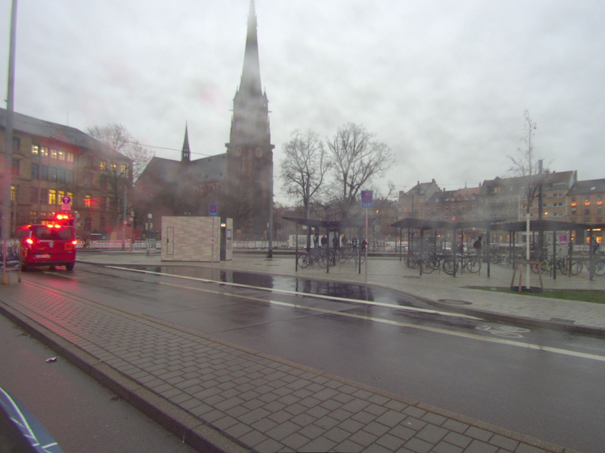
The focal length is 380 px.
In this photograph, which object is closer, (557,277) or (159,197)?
(557,277)

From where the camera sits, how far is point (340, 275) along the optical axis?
16.6m

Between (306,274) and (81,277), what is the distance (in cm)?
892

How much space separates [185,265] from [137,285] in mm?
11534

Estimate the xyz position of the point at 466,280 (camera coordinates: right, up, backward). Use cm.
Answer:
(689, -222, -1556)

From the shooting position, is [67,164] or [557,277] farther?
[67,164]

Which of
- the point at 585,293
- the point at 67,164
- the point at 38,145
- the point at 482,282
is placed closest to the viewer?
the point at 585,293

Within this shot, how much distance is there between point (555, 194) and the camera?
1160cm

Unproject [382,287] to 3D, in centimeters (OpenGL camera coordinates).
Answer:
(256, -189, -1190)

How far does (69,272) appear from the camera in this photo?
678 inches

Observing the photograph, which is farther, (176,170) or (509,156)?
(176,170)

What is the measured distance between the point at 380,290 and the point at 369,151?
54.0 meters

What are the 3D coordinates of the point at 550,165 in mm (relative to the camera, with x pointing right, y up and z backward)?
(8192, 1978, -12122)

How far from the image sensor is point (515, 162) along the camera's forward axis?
1242 centimetres

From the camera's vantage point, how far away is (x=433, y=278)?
16.3 meters

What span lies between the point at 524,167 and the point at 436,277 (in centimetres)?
648

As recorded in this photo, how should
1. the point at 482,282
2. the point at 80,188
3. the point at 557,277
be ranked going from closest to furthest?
the point at 482,282
the point at 557,277
the point at 80,188

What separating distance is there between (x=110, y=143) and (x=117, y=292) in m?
62.1

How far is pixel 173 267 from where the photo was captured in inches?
806

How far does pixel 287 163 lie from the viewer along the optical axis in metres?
67.7

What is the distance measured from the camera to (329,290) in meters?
17.3

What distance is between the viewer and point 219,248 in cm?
2379

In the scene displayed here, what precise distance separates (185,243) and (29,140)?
6534 centimetres
